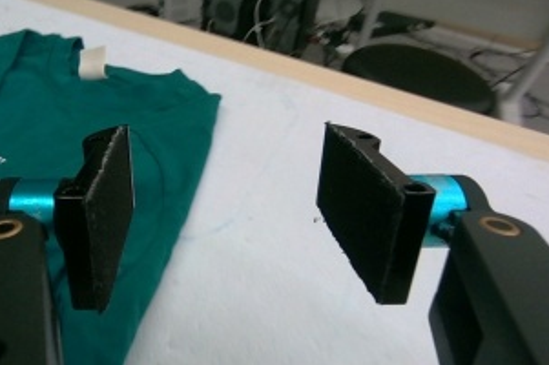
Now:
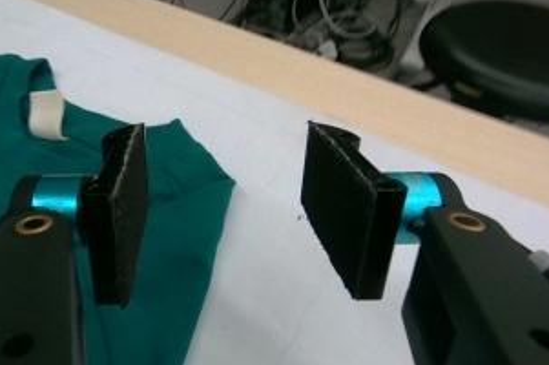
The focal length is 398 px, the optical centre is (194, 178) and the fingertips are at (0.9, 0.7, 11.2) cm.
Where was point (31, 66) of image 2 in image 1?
[72, 40]
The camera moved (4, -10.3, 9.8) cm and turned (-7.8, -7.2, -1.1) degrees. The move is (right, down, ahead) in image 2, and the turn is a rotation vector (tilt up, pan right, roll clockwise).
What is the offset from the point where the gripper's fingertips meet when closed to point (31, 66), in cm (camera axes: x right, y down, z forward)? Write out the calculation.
In image 1: (72, 40)
Lens distortion: small
Corrected for the turn = (72, 40) rotated by (7.8, 7.2, 1.1) degrees = (123, -21)
Parallax in x = 123 − 31 = 92 px
Pixels from centre = 123 − 194 = -71 px
Depth = (focal length × move right − pixels from centre × move ahead) ÷ parallax = (398 × 4 − (-71) × 9.8) ÷ 92 = (1592 − (-695.8)) ÷ 92 = 2287.8 ÷ 92 = 24.9 cm
Right of the camera = (x − centre x) × depth ÷ focal length = (31 − 194) × 24.9 ÷ 398 = -10.2 cm
Down from the camera = (y − centre y) × depth ÷ focal length = (66 − 178) × 24.9 ÷ 398 = -7.0 cm
Offset = (right, down, depth) − fingertips = (-10.2, -7.0, 24.9) − (0.9, 0.7, 11.2) = (-11.1, -7.7, 13.7) cm
Between the fingers? no
